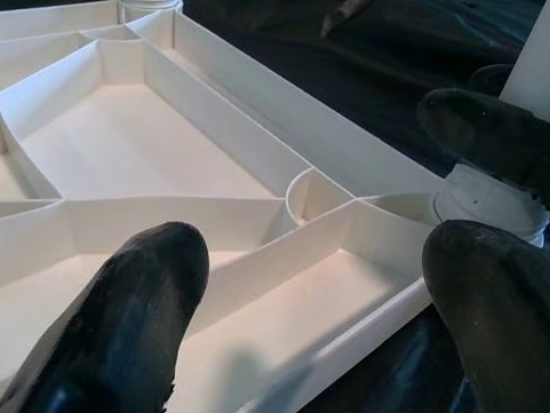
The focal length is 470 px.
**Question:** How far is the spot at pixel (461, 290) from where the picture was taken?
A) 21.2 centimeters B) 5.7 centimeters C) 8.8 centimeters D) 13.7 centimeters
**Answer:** C) 8.8 centimeters

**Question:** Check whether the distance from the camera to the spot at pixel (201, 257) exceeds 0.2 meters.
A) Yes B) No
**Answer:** B) No

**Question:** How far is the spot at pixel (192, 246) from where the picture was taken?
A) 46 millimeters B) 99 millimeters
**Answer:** B) 99 millimeters

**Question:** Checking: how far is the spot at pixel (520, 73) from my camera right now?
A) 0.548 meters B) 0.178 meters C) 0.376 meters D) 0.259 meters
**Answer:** B) 0.178 meters

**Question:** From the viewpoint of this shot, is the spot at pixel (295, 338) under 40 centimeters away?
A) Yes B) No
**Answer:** A) Yes

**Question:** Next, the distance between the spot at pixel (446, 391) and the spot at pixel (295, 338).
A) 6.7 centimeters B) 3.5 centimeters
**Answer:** A) 6.7 centimeters

